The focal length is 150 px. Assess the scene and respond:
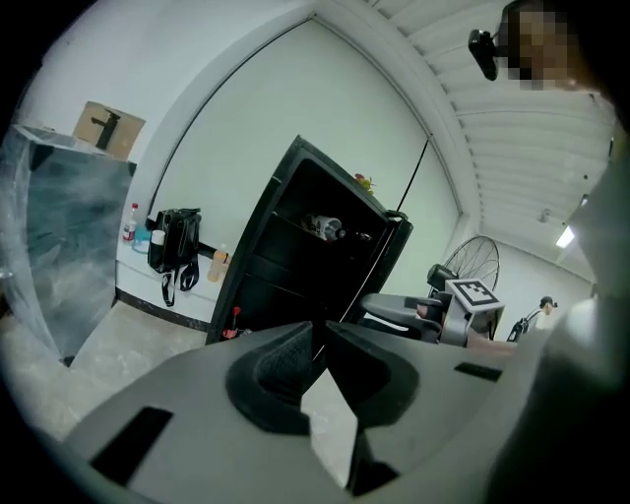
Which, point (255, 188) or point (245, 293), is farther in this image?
point (255, 188)

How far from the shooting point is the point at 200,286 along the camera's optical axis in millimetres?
678

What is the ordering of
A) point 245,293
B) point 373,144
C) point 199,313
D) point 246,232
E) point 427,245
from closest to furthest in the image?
point 246,232
point 245,293
point 199,313
point 373,144
point 427,245

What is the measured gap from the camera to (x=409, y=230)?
407 millimetres

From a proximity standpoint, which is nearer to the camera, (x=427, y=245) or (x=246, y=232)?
(x=246, y=232)

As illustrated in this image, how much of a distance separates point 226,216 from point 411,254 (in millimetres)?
1981

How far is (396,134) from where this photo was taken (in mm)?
1095

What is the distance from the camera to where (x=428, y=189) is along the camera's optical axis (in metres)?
1.50

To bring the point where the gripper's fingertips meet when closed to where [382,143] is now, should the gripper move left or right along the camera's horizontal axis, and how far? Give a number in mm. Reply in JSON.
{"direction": "right", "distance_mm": 562}

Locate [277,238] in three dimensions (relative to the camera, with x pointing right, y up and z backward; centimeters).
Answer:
(-17.0, 5.2, -61.5)

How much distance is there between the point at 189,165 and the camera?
62.7cm

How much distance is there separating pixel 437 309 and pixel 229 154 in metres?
1.07

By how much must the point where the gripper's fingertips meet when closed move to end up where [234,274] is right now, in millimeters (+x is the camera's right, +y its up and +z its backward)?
(-186, 3, -185)

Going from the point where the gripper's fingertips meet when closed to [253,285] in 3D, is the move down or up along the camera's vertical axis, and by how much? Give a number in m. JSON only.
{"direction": "down", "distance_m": 0.107}

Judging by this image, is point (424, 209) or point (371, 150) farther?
point (424, 209)

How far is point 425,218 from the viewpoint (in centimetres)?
161.8

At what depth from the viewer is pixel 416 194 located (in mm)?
1428

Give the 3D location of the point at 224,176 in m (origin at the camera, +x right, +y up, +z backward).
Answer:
(-0.537, 0.433, -0.730)

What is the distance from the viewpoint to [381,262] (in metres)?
0.42

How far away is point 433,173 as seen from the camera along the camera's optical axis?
147.4cm

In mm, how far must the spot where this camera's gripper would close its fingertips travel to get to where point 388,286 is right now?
1841

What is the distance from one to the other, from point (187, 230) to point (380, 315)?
2.738 feet

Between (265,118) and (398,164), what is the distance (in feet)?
3.95

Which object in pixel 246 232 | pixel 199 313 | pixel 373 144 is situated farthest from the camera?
pixel 373 144

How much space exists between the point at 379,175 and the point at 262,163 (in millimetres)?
954

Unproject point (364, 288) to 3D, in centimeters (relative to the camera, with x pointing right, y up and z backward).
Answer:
(14.6, -11.7, -43.6)

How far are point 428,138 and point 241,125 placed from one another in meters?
1.99
